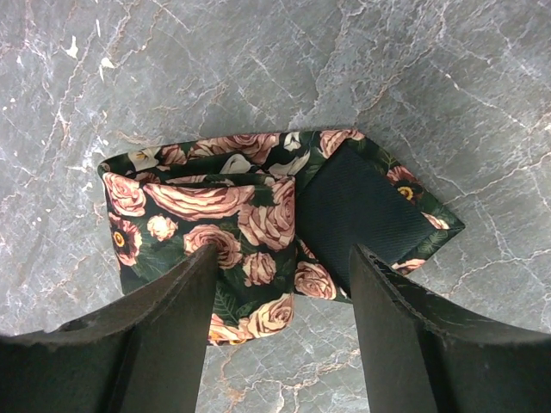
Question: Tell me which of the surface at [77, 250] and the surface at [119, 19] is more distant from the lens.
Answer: Seen from the camera, of the surface at [77, 250] and the surface at [119, 19] the further one is the surface at [77, 250].

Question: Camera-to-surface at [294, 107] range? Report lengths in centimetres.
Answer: As far as I can tell, the surface at [294, 107] is 16.0 centimetres from the camera.

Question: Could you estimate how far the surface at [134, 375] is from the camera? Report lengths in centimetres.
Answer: The surface at [134, 375] appears at a camera distance of 6.9 centimetres.

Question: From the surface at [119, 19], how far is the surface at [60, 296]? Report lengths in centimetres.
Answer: The direct distance between the surface at [119, 19] and the surface at [60, 296] works out to 19.2 centimetres.

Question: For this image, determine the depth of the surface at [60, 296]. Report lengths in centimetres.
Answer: From the lens, the surface at [60, 296] is about 26.8 centimetres away.

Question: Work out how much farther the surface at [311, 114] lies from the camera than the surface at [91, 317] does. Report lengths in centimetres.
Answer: Subtracting the depth of the surface at [91, 317] from that of the surface at [311, 114] gives 7.5 centimetres.

